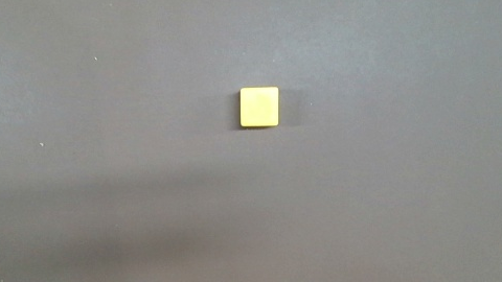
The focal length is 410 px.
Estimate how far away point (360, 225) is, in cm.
60.6
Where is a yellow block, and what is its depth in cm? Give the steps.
Location: (259, 101)
Endpoints: (259, 87), (259, 126)
Size in pixels = 126 - 87 = 39 px
True size ≈ 5.4 cm
Depth = focal length * true size / size in pixels = 410 * 5.4 / 39 = 56.8 cm
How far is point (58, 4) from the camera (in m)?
0.568
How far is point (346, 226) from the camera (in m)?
0.608
